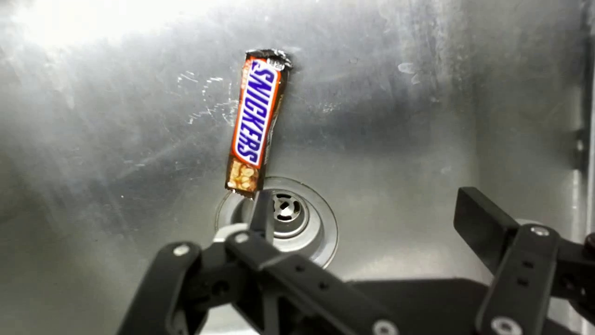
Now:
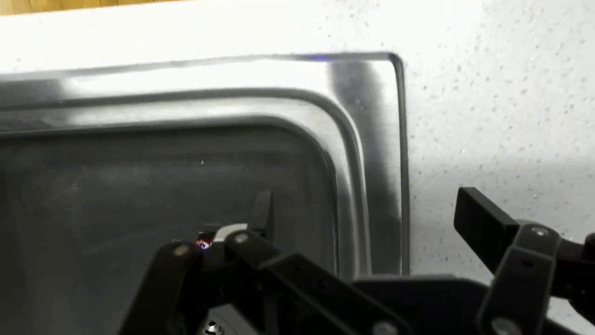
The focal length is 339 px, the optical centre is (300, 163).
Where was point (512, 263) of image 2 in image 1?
on the gripper
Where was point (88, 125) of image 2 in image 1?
out of view
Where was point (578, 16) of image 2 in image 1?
out of view
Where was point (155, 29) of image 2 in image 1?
out of view
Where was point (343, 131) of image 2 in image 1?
out of view
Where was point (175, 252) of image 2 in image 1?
on the gripper
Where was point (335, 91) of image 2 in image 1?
out of view
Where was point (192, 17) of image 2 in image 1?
out of view
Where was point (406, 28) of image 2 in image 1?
out of view
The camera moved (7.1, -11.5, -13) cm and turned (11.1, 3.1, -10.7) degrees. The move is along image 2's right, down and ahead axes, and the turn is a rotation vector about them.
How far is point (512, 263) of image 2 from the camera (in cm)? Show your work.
Match in image 1: it moves with the camera, so can't triangulate
Depth: about 8.9 cm
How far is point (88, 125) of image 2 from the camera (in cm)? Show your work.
Match in image 1: out of view, so can't triangulate
Depth: about 25.1 cm
